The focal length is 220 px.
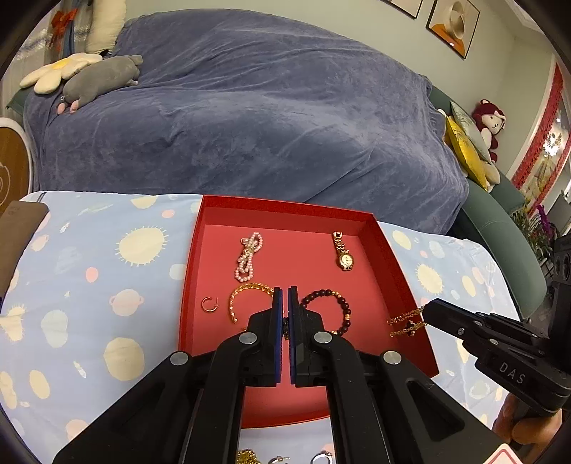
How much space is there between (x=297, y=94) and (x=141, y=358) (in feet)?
3.46

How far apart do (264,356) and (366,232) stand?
286 mm

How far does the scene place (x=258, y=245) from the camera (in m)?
0.28

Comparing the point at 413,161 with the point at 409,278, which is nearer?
the point at 409,278

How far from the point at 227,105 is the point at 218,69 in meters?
0.36

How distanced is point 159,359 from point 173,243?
14.1 centimetres

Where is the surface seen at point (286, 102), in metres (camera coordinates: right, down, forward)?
(-0.001, -0.560, 0.778)

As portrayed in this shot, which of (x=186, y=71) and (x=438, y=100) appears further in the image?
(x=438, y=100)

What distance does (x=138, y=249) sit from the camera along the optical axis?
0.23 m

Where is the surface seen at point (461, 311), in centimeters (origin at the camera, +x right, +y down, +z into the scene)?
(13.1, 5.3, 12.1)

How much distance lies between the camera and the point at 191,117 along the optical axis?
0.58m

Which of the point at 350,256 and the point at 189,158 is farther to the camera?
the point at 189,158

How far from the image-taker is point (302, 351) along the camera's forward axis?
75mm

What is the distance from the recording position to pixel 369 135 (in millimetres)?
806

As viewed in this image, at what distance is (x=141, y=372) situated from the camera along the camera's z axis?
0.470 ft

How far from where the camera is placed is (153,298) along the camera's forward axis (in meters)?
0.20

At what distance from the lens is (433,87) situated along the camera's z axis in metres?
1.07

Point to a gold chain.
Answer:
(407, 321)
